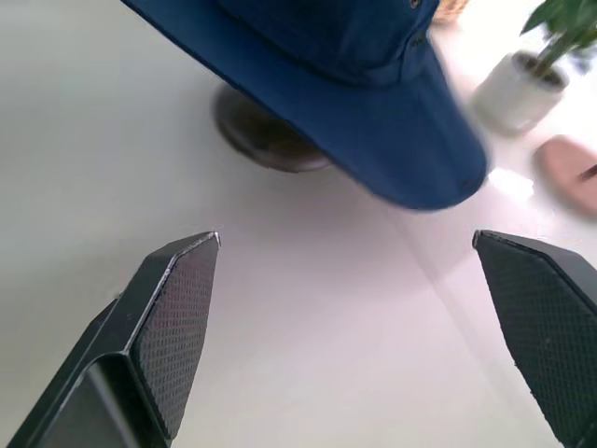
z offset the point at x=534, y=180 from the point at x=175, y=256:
0.39m
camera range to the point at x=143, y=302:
0.06m
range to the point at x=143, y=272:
0.07m
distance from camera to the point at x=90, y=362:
0.05m
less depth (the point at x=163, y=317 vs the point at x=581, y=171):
the point at x=163, y=317
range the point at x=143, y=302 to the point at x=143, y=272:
0.01m
